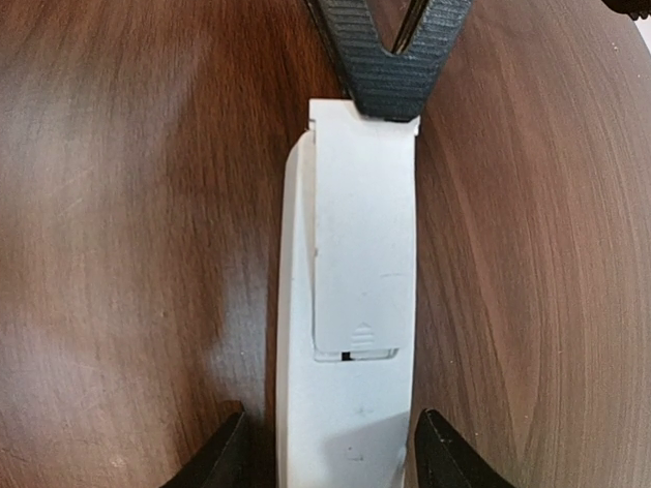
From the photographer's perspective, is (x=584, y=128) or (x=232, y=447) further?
(x=584, y=128)

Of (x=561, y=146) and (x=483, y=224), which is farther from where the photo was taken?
(x=561, y=146)

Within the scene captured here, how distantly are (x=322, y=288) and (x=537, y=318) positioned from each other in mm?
110

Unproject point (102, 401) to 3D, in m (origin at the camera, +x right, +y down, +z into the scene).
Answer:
(-0.066, 0.047, 0.082)

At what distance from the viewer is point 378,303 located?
0.275 feet

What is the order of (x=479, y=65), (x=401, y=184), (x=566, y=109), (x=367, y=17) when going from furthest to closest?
1. (x=566, y=109)
2. (x=479, y=65)
3. (x=401, y=184)
4. (x=367, y=17)

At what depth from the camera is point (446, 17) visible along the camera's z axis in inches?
2.45

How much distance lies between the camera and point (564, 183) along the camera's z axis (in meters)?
0.152

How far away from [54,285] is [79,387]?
0.031 m

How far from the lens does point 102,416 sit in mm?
81

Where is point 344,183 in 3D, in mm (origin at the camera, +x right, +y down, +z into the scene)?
(4, -14, 83)

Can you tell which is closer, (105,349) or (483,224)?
(105,349)

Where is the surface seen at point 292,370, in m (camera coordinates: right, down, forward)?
(-0.008, 0.030, 0.080)

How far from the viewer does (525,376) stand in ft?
0.420

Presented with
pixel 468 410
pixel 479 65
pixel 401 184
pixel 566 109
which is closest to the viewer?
pixel 401 184

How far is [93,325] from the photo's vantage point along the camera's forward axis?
8.5 centimetres

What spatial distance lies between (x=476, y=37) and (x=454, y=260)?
120 mm

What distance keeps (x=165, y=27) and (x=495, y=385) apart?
188 mm

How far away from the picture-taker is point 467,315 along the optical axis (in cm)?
12.2

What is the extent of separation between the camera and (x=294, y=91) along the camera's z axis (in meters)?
0.114

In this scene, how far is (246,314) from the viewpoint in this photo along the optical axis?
9.9 cm

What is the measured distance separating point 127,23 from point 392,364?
146 mm

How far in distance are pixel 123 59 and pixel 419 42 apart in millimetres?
99
